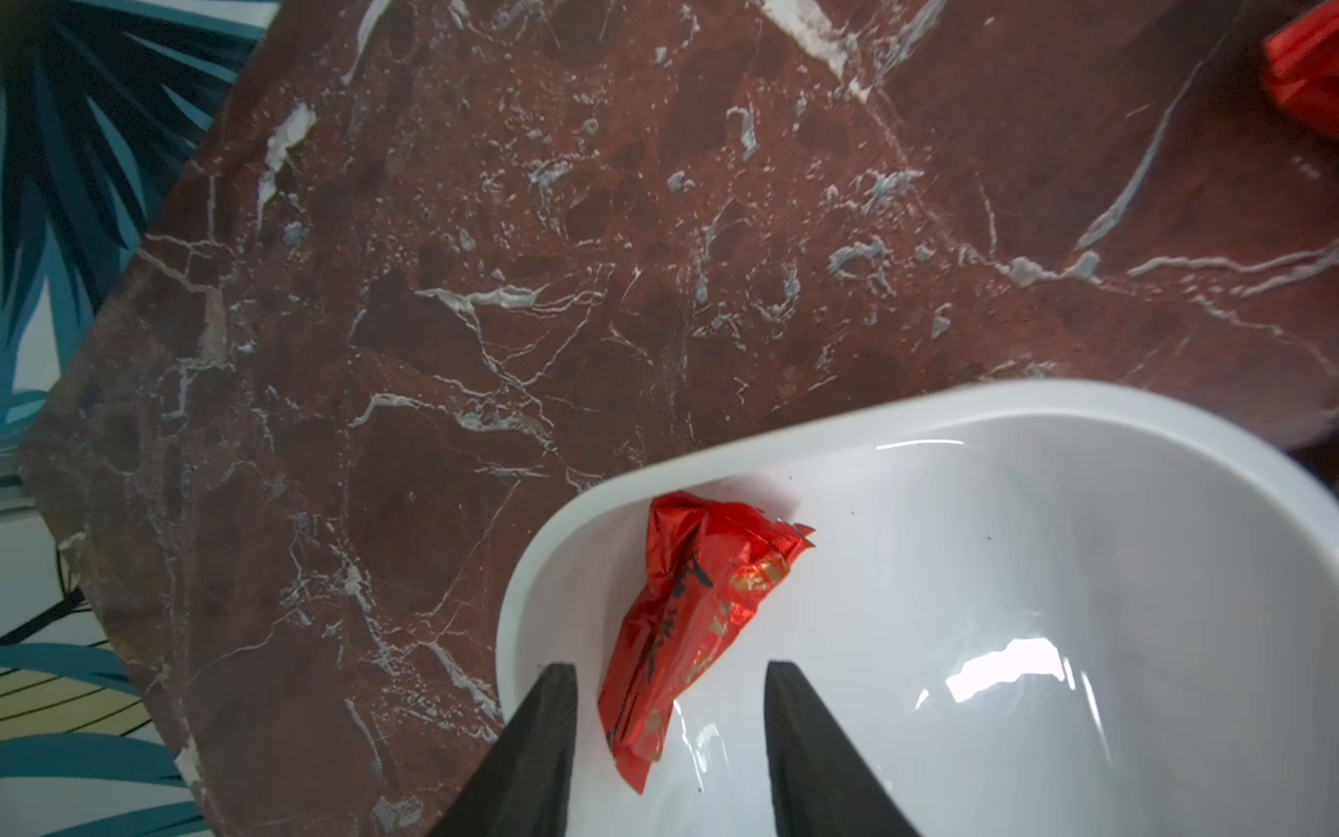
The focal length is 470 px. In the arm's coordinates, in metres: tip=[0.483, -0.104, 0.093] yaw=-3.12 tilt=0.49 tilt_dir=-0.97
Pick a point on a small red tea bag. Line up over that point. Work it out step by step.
Small red tea bag: pixel (722, 553)
Where the gripper would land: (700, 612)
Gap right in the image: about 0.005 m
Gap up in the image: about 0.012 m
Image right, in the arm's axes = (cos(yaw), sin(yaw)) = (cos(-3.12), sin(-3.12)) = (-1.000, -0.022)
Image up, in the arm's axes = (-sin(yaw), cos(yaw)) = (0.022, -1.000)
Move = gap right * image right + gap up * image up = 0.005 * (-1.000, -0.022) + 0.012 * (0.022, -1.000) = (-0.005, -0.012) m
Target = tip + move = (0.483, -0.104) + (-0.005, -0.012) = (0.478, -0.116) m
Length of the move = sqrt((-0.005)^2 + (-0.012)^2) = 0.013 m
Lined up before moving (within 0.02 m)? 0.013 < 0.02, so yes
